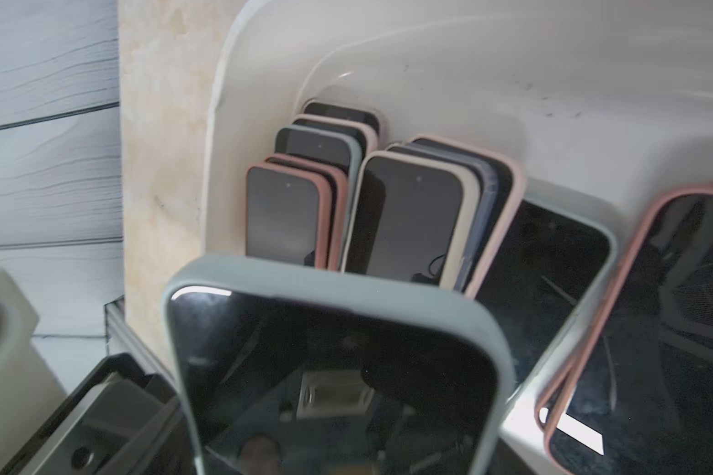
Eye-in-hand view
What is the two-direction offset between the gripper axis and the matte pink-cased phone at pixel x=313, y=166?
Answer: left: 0.3 centimeters, up: 2.8 centimeters
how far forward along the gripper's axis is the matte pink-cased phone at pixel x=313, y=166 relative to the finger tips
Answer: 12.6 centimeters
